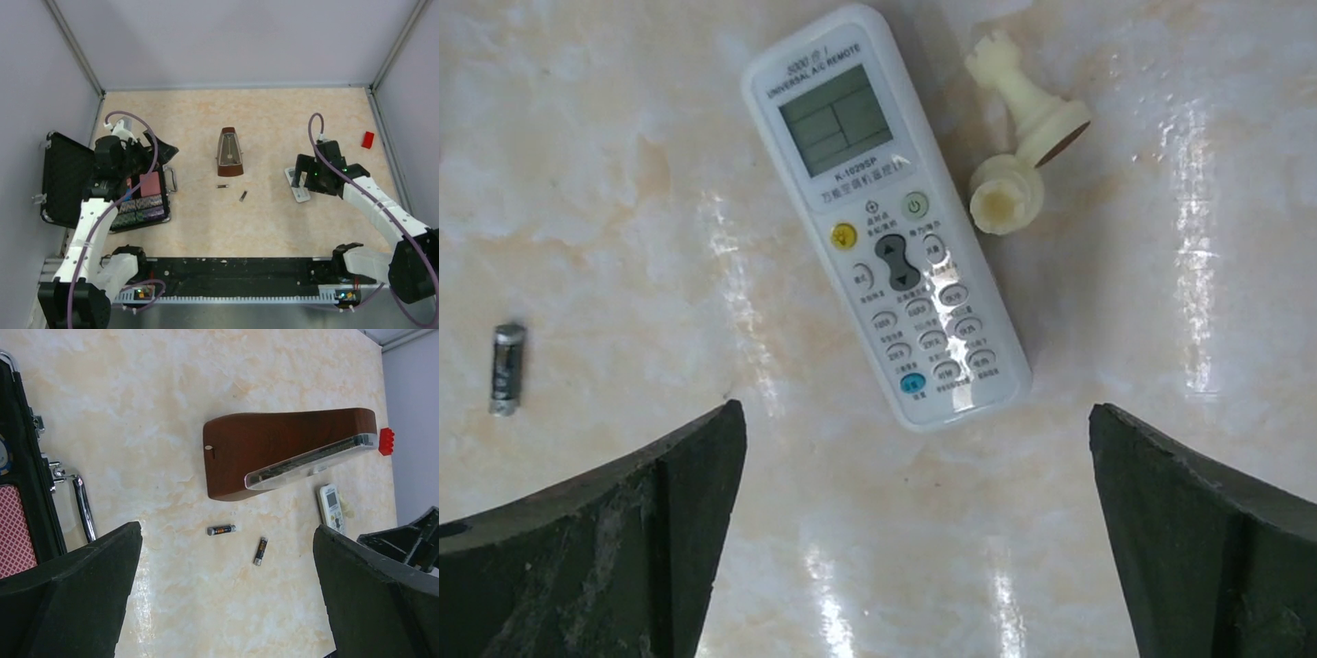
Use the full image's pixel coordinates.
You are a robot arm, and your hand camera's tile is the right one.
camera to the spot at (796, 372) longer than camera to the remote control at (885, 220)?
Yes.
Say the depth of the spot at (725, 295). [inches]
9.2
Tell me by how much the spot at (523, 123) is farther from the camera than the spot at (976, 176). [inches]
1.8
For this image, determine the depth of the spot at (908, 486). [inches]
9.4
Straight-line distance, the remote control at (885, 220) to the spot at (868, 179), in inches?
0.5
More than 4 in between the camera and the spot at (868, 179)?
Yes.
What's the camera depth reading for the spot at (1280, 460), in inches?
7.7
